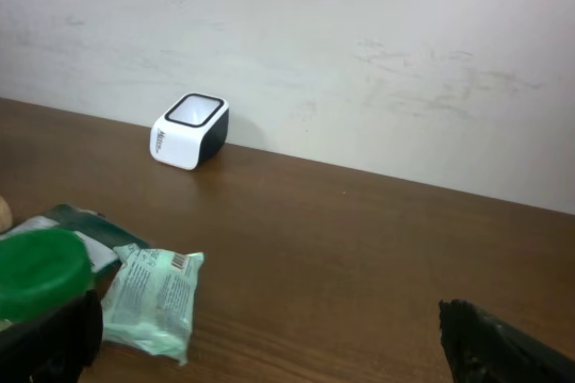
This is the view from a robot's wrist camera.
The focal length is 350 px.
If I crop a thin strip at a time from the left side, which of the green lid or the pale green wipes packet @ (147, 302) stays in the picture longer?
The pale green wipes packet

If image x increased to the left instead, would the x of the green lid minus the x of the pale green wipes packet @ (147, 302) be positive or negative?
Positive

